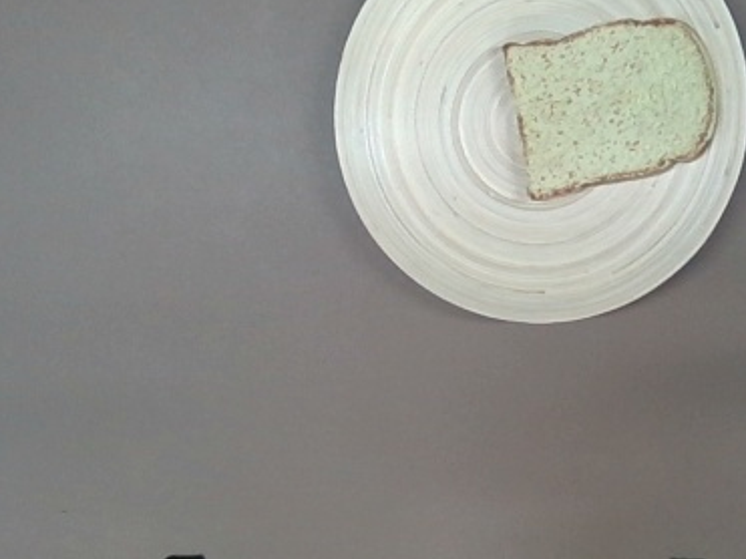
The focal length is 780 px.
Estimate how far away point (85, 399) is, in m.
0.679
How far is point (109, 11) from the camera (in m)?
0.618
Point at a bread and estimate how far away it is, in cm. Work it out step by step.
Position in the image: (616, 99)
Edge pixels: (517, 124), (712, 82)
Size in the image = √((712 − 517)² + (124 − 82)²) = 199 px
Actual size ≈ 14.2 cm
Depth = focal length × actual size ÷ size in the image = 780 × 14.2 ÷ 199 = 55.7 cm
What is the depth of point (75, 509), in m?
0.698
